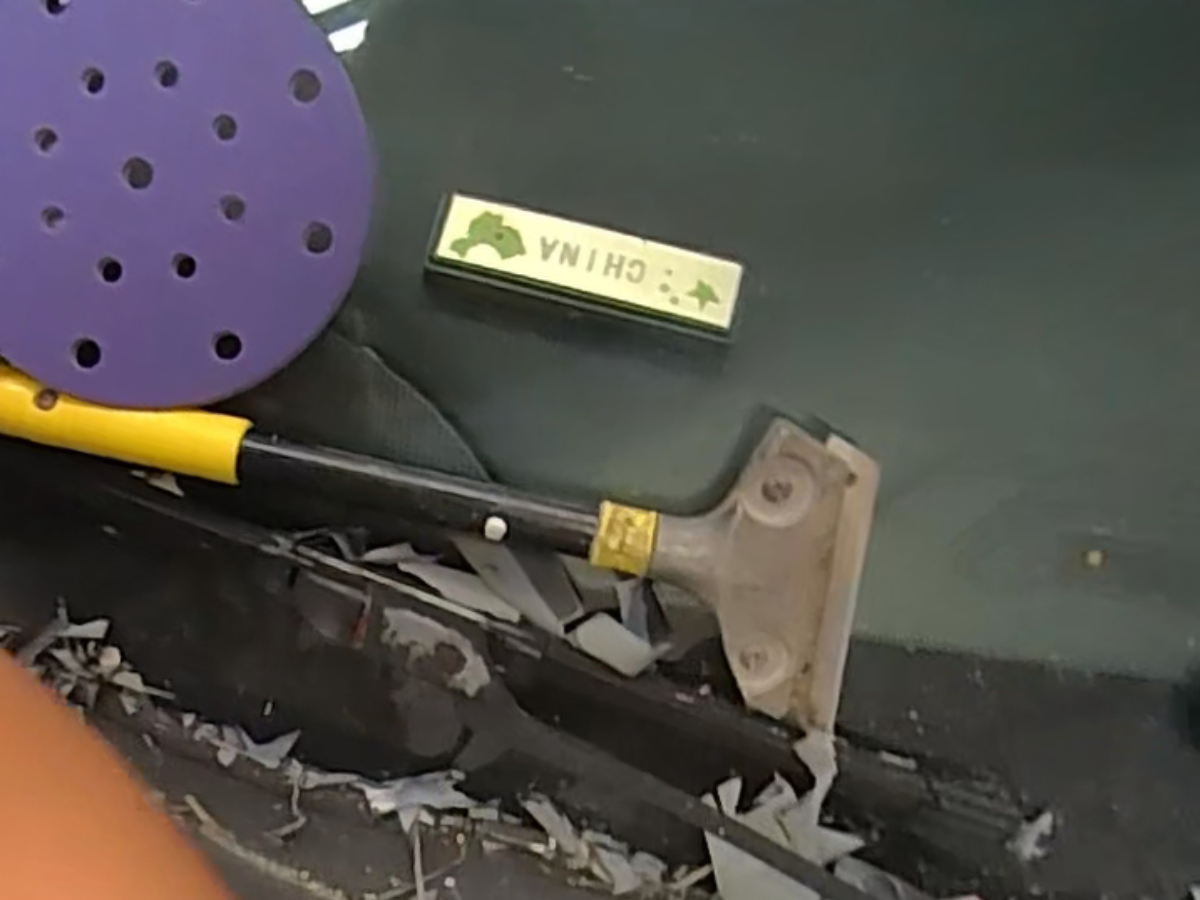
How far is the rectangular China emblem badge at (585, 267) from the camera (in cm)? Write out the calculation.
Opposite edges: (435, 226), (738, 302)
Real size ≈ 11.4 cm
Size in pixels = √((738 − 435)² + (302 − 226)²) = 312 px
Focal length ≈ 1040 px
Distance from the camera = focal length × real size / size in pixels = 1040 × 11.4 / 312 = 38.0 cm
